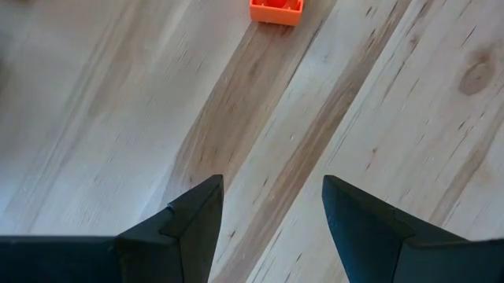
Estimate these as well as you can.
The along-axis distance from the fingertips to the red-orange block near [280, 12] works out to 7.9 cm.
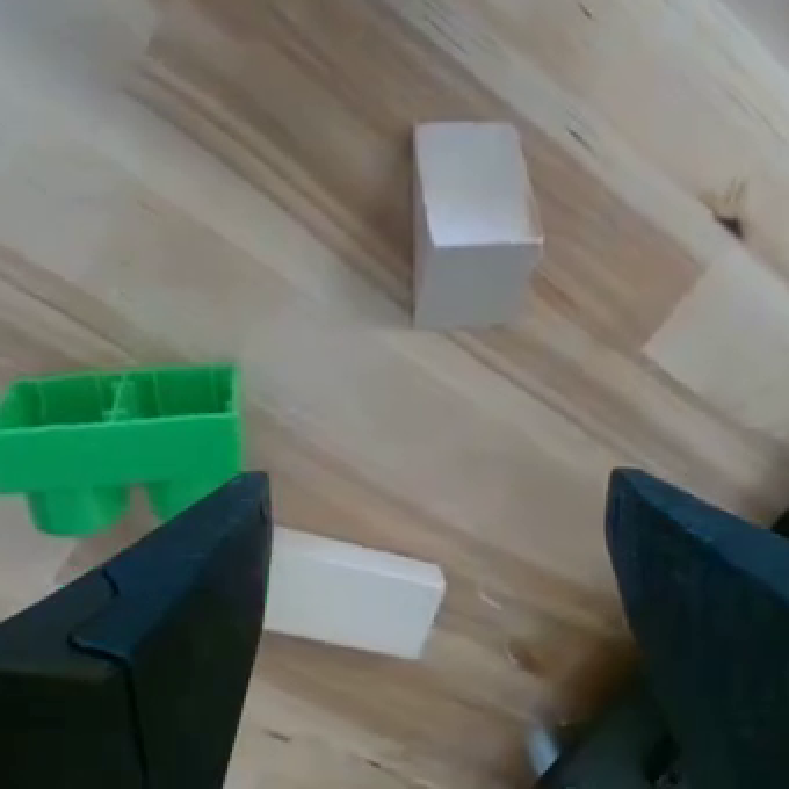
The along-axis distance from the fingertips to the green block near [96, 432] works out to 7.4 cm.
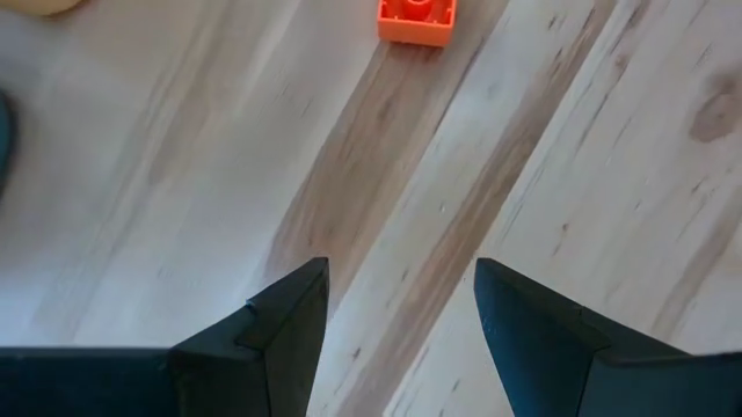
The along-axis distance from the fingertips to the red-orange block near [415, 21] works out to 8.4 cm.
